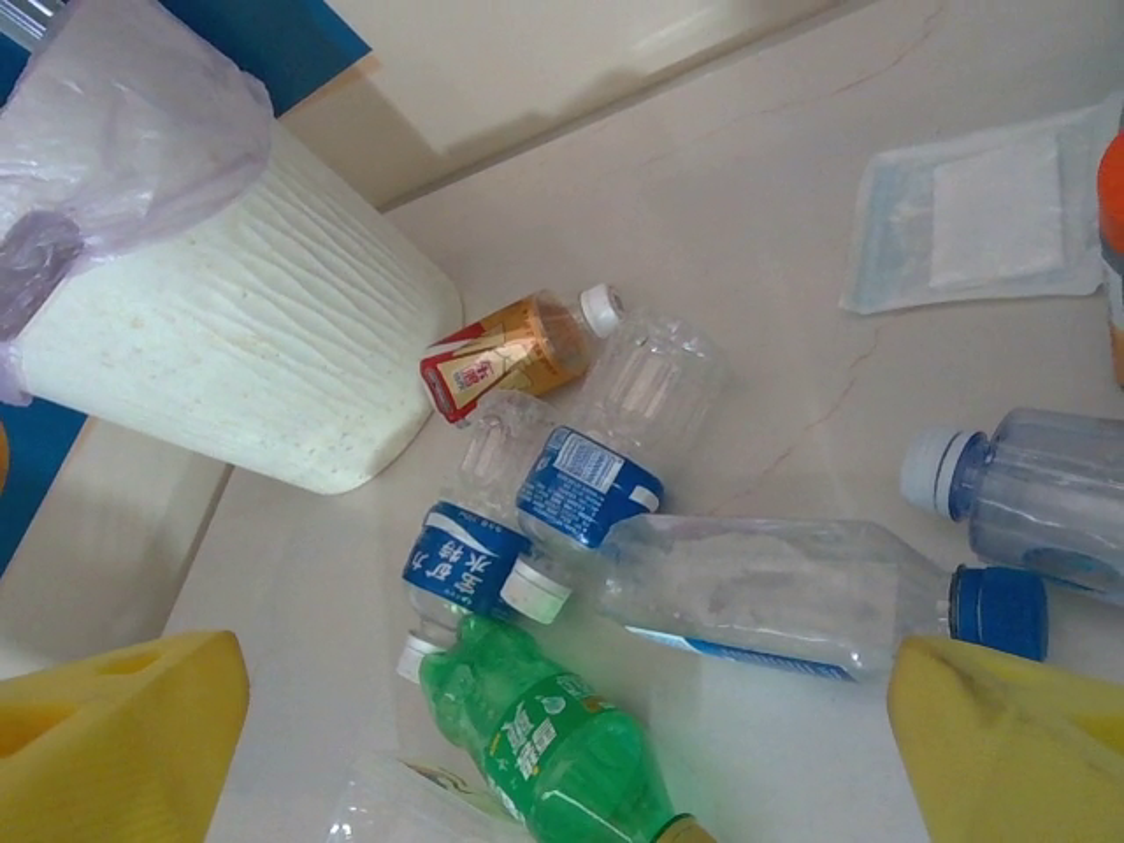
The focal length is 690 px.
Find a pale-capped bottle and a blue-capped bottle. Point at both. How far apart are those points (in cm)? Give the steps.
Pale-capped bottle: pixel (1037, 494), depth ~ 21.1 cm
Blue-capped bottle: pixel (773, 599), depth ~ 24.8 cm
Offset across the image ~ 8.1 cm
Depth offset = 24.8 - 21.1 = 3.7 cm
Distance = sqrt(offset across the image**2 + depth offset**2) = sqrt(8.1**2 + 3.7**2) = 8.9 cm
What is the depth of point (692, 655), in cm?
31.1
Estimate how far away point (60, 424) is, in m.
0.655
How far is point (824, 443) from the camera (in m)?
0.317
